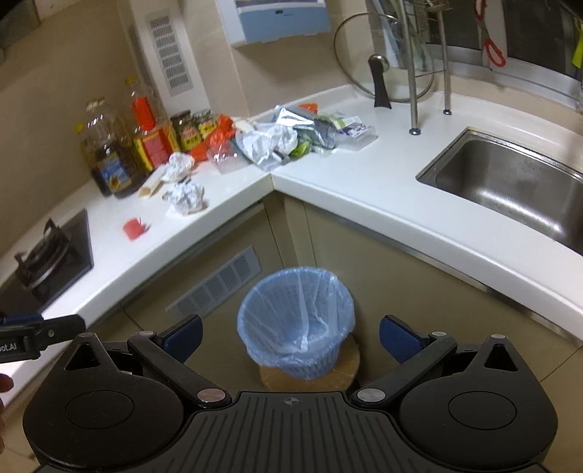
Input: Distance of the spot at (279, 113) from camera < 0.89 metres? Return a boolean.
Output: true
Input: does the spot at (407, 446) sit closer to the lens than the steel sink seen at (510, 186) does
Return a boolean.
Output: true
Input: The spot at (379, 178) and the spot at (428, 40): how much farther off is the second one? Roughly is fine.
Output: 0.21 metres
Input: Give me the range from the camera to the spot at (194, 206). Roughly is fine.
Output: 0.44 metres
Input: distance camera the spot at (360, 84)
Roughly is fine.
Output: 0.79 metres
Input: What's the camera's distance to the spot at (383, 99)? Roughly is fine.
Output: 0.70 metres
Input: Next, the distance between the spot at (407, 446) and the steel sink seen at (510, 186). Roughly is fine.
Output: 0.76 metres
